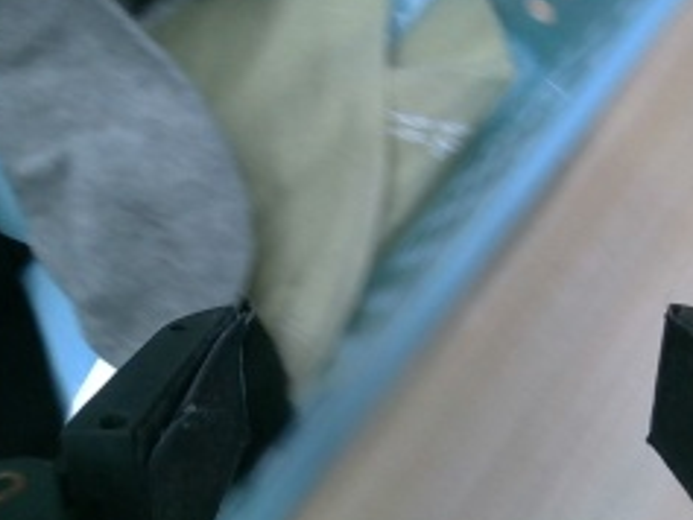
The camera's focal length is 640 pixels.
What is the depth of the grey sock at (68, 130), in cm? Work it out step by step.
Real size ≈ 5.5 cm
Opposite edges: (4, 162), (179, 75)
Size in pixels = √((179 − 4)² + (162 − 75)²) = 195 px
Depth = focal length × real size / size in pixels = 640 × 5.5 / 195 = 18.1 cm
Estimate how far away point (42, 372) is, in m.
0.186
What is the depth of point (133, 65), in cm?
17.0
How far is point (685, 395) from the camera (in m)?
0.091
